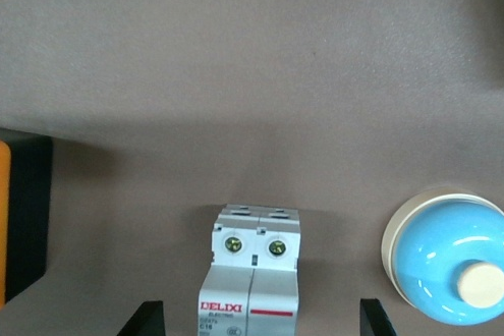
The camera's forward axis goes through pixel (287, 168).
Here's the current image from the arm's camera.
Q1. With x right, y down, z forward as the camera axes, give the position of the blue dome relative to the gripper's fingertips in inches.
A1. (3.1, -0.8, -0.1)

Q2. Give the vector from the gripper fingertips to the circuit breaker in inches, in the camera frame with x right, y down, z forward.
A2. (-0.1, -0.4, -1.1)

